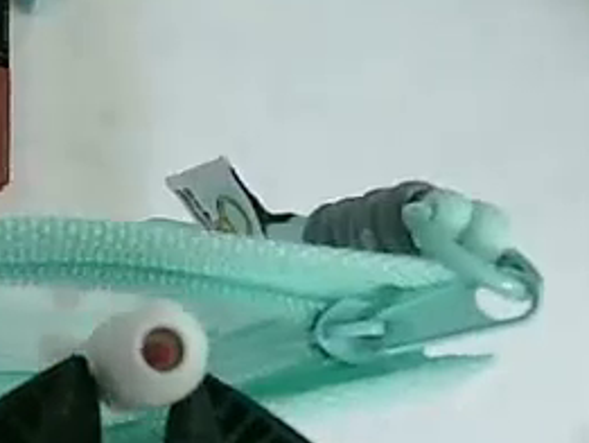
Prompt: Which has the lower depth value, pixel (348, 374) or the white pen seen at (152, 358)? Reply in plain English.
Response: The white pen seen at (152, 358), by the look of it.

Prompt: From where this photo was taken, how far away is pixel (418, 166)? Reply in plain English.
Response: Looks like 37.3 centimeters.

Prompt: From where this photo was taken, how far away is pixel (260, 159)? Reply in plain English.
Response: It's 34.9 centimeters away.

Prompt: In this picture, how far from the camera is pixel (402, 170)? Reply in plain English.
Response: It's about 37.0 centimeters away.

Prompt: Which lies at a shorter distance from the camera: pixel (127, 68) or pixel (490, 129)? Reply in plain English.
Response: Pixel (127, 68), by the look of it.

